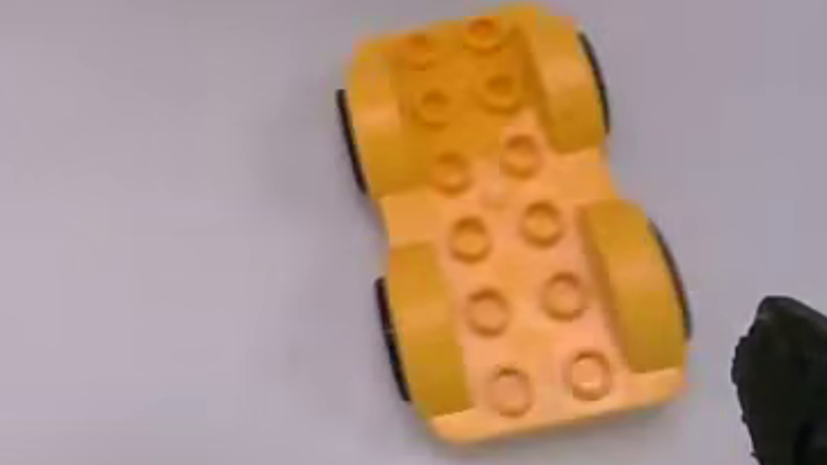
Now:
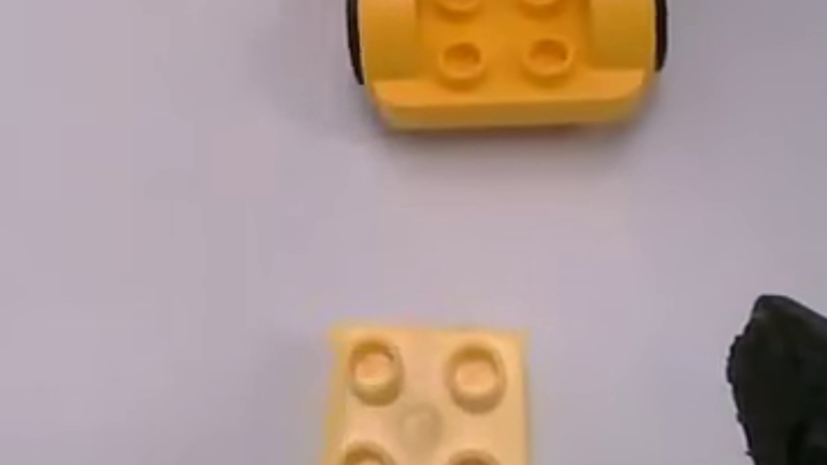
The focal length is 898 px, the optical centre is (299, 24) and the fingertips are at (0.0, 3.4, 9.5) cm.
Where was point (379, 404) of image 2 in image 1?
out of view
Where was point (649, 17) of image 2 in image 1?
[672, 310]
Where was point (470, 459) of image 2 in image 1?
out of view
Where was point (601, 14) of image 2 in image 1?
[628, 315]
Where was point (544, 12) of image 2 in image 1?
[573, 319]
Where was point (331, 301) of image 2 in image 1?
out of view
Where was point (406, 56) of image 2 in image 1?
[455, 386]
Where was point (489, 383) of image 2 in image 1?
out of view
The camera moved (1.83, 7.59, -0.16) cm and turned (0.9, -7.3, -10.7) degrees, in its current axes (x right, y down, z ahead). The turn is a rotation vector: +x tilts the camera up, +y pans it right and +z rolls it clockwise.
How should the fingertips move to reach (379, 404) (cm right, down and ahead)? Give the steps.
In image 1: out of view, so can't triangulate
Depth by eye ≈ 14.1 cm
Right of the camera = (x - centre x) × depth / focal length = (379 - 299) × 14.1 / 898 = 1.3 cm
Down from the camera = (y - centre y) × depth / focal length = (404 - 24) × 14.1 / 898 = 6.0 cm
Offset = (right, down, depth) - fingertips = (1.3, 6.0, 14.1) - (0.0, 3.4, 9.5) = (1.3, 2.6, 4.6) cm
Between the fingers? no
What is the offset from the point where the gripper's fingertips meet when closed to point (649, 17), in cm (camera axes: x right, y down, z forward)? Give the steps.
In image 1: (672, 310)
Lens distortion: small
Without the rotation = (672, 310) rotated by (-0.9, 7.3, 10.7) degrees = (750, 423)
Shift in y = 423 - 17 = 406 px
Pixels from centre = 423 - 24 = 399 px
Depth = (focal length × move down - pixels from centre × move ahead) / shift = (898 × 7.59 - 399 × (-0.16)) / 406 = (6815.82 - (-63.84)) / 406 = 6879.66 / 406 = 16.9 cm
Right of the camera = (x - centre x) × depth / focal length = (649 - 299) × 16.9 / 898 = 6.6 cm
Down from the camera = (y - centre y) × depth / focal length = (17 - 24) × 16.9 / 898 = -0.1 cm
Offset = (right, down, depth) - fingertips = (6.6, -0.1, 16.9) - (0.0, 3.4, 9.5) = (6.6, -3.5, 7.4) cm
Between the fingers? no
